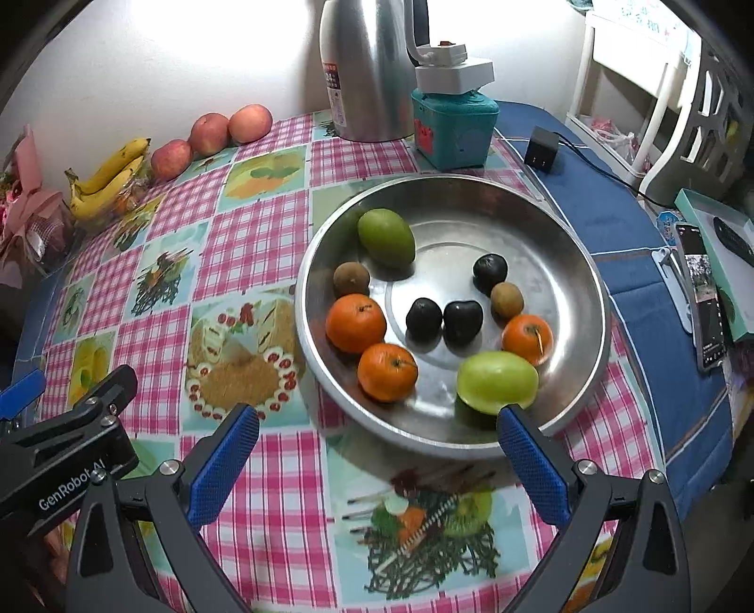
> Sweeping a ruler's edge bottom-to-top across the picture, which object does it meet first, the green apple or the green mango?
the green apple
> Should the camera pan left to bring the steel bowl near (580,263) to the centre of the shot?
no
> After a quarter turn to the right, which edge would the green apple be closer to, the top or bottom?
bottom
